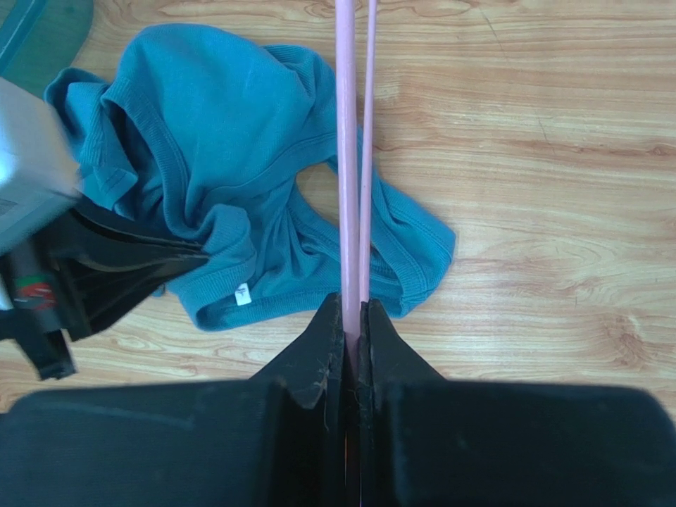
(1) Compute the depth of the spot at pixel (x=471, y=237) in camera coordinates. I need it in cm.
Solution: 34.7 cm.
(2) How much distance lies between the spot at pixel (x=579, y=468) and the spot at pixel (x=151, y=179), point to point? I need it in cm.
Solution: 35.9 cm.
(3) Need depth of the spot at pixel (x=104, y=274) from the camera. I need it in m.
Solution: 0.235 m.
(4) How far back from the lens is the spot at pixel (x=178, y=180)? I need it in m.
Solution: 0.335 m.
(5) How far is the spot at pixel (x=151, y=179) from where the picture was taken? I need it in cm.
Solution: 34.5 cm.
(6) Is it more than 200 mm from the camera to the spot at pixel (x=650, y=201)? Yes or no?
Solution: Yes.
